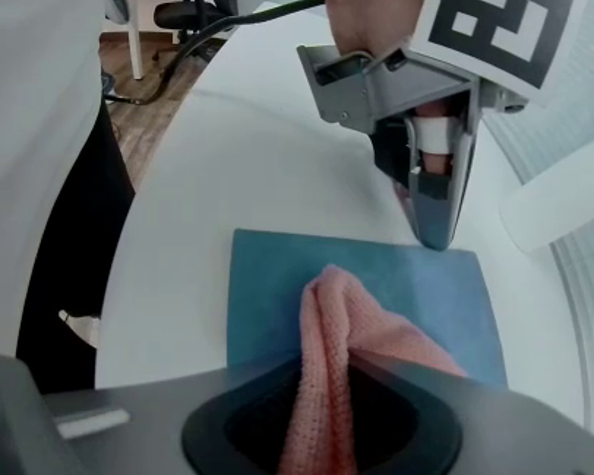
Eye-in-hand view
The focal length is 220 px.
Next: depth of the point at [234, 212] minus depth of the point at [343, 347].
The range offset of the point at [234, 212] beyond the point at [343, 347] is 0.045 m.
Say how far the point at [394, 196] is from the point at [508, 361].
A string stretched from the point at [394, 196] to the point at [508, 361] would measure 0.206 m.
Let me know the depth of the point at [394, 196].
From the lens, the point at [394, 196] is about 0.190 m away.
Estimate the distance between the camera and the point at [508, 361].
The depth at the point at [508, 361] is 0.142 m.
